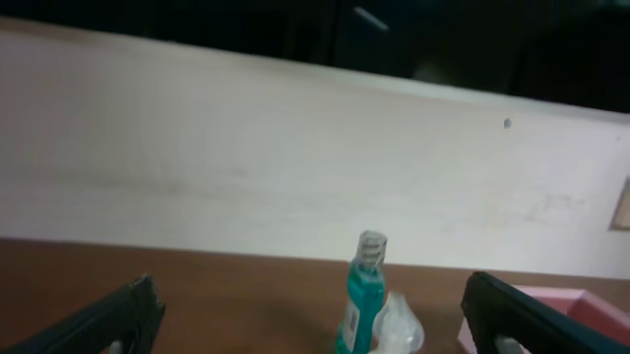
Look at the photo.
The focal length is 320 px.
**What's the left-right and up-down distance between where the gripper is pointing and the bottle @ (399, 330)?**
0.059 m right / 0.122 m down.

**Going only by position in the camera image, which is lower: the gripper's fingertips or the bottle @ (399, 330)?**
The bottle @ (399, 330).

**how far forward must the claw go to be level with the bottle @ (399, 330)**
About 0.082 m.

